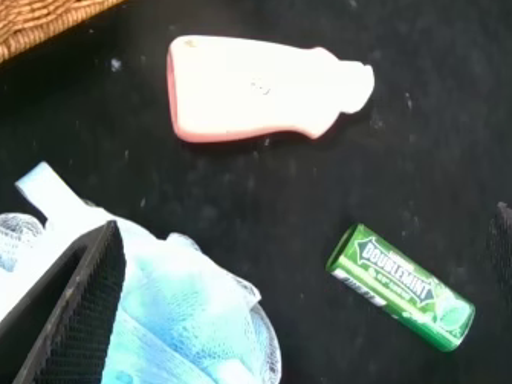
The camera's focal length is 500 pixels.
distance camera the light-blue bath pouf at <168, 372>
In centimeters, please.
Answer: Estimated at 13.4 centimeters.
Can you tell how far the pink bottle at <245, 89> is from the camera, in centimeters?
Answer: The camera is 24.9 centimeters from the pink bottle at <245, 89>.
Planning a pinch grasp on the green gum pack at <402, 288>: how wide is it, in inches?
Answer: About 1.2 inches across.
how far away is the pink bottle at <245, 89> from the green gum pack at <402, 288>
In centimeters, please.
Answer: I get 13.1 centimeters.
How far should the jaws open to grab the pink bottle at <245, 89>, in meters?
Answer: About 0.047 meters across.
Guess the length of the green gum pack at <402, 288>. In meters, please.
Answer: I'd guess 0.083 meters.
